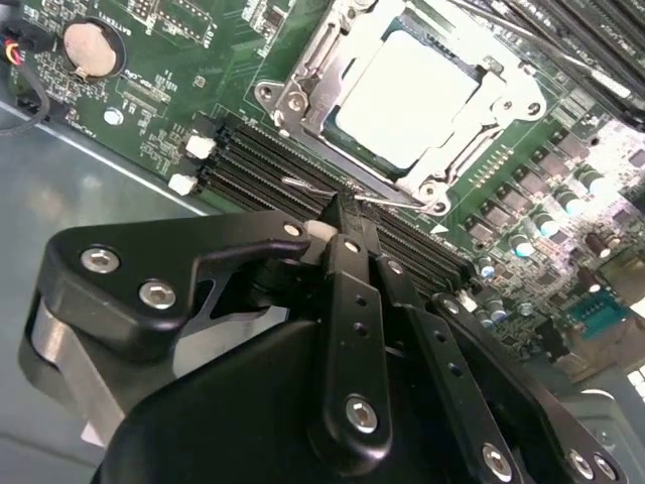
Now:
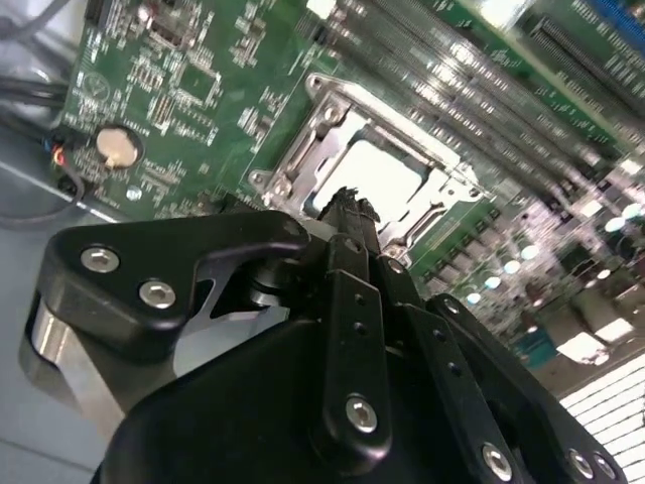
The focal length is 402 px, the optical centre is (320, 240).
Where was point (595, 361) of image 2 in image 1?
out of view
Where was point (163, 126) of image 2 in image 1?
[148, 22]
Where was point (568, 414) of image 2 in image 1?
on the gripper
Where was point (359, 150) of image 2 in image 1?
[396, 45]
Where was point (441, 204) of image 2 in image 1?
[494, 123]
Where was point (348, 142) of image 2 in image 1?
[382, 35]
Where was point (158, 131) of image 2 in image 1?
[143, 28]
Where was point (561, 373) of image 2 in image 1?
[628, 343]
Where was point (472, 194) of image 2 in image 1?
[532, 110]
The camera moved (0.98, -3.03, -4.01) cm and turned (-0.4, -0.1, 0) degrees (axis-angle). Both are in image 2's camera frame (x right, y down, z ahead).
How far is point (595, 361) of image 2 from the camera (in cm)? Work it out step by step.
In image 1: out of view, so can't triangulate
Depth: about 22.0 cm
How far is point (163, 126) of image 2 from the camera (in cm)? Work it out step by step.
In image 1: (148, 22)
Lens distortion: small
Without the rotation = (148, 22) rotated by (0.4, 0.1, 0) degrees = (148, 19)
Shift in y = 19 - 126 = -107 px
Pixels from centre = 19 - 240 = -221 px
Depth = (focal length * move down - pixels from centre * move ahead) / shift = (402 * (-3.03) - (-221) * (-4.01)) / (-107) = (-1218.06 - 886.21) / (-107) = -2104.27 / (-107) = 19.7 cm
